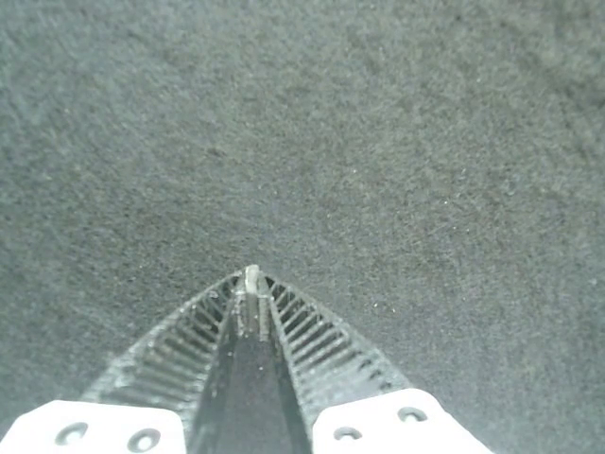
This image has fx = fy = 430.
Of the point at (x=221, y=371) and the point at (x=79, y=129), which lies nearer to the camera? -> the point at (x=221, y=371)
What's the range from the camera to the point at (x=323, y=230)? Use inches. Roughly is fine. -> roughly 6 inches
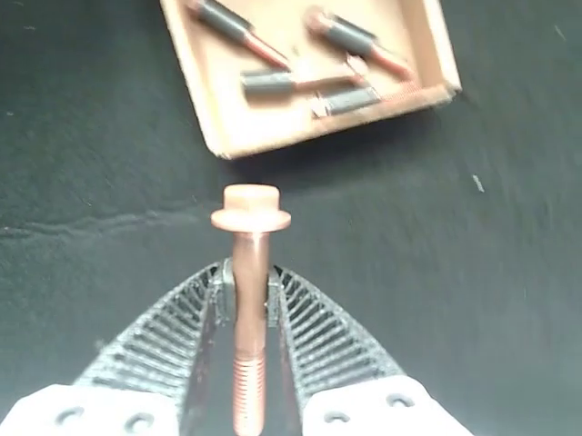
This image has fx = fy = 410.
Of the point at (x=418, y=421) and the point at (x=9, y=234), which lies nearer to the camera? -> the point at (x=418, y=421)
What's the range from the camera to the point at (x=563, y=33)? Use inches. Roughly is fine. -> roughly 12 inches
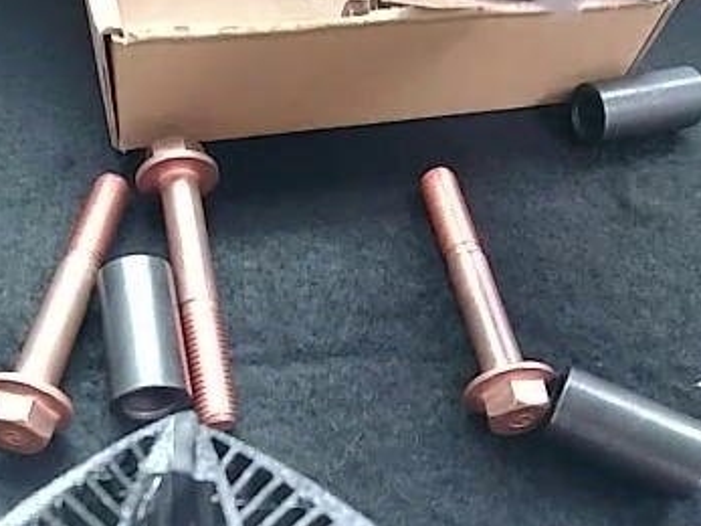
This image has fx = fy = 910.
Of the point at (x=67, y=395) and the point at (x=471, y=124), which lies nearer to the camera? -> the point at (x=67, y=395)
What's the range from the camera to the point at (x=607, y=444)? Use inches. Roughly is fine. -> roughly 8 inches
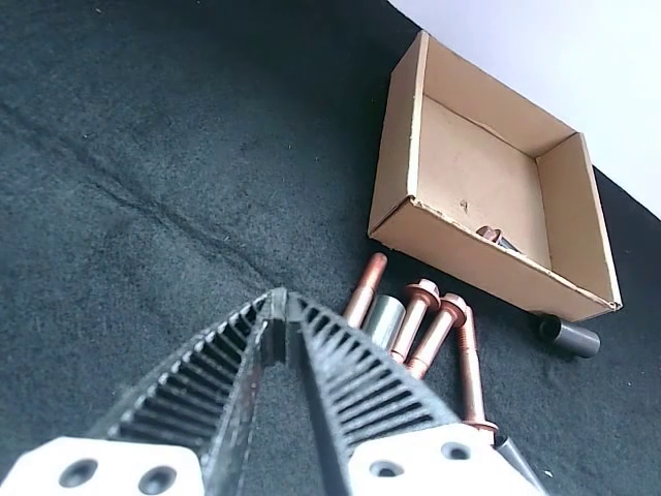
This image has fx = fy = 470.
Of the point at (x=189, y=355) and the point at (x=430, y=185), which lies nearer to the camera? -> the point at (x=189, y=355)
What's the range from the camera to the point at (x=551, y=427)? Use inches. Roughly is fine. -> roughly 13 inches
